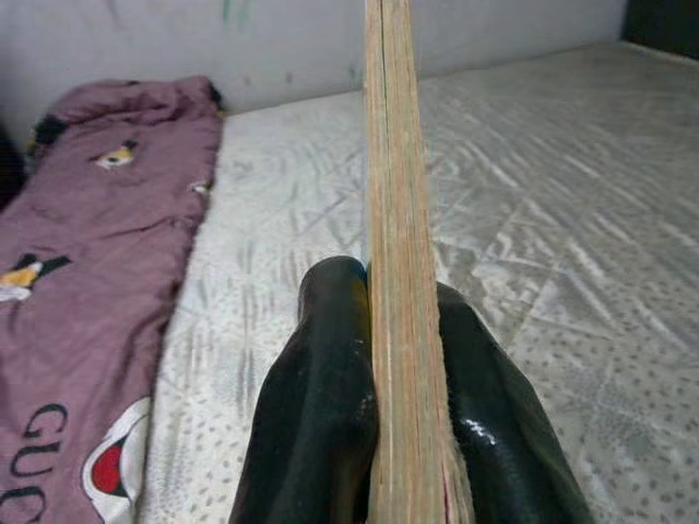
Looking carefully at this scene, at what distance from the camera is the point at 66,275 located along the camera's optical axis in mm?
698

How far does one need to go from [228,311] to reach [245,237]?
18.1 cm

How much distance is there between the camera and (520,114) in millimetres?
1022

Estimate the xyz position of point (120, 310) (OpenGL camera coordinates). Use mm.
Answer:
(-311, -67, -598)

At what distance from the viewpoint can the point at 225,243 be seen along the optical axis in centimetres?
74.9

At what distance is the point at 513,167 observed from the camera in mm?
825

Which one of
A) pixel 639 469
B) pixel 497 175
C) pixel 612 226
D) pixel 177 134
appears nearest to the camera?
pixel 639 469

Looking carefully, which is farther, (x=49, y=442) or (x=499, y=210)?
(x=499, y=210)

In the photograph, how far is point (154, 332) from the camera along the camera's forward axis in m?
0.572

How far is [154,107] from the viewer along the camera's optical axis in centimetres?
116.0

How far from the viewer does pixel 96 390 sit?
495mm

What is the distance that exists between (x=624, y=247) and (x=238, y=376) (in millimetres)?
540

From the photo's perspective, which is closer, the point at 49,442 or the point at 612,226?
the point at 49,442

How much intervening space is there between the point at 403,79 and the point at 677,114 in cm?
110.6

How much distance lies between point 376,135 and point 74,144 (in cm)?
127.2

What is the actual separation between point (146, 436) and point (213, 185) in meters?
0.577

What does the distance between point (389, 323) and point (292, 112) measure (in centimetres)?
122.5

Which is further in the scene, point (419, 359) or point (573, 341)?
point (573, 341)

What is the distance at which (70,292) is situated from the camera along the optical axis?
0.662m

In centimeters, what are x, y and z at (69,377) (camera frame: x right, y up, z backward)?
(-33.1, -13.7, -52.1)

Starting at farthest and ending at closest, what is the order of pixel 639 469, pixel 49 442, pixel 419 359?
1. pixel 49 442
2. pixel 639 469
3. pixel 419 359

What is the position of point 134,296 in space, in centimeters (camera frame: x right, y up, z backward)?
(-30.2, -4.9, -61.9)

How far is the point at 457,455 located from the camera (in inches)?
2.36
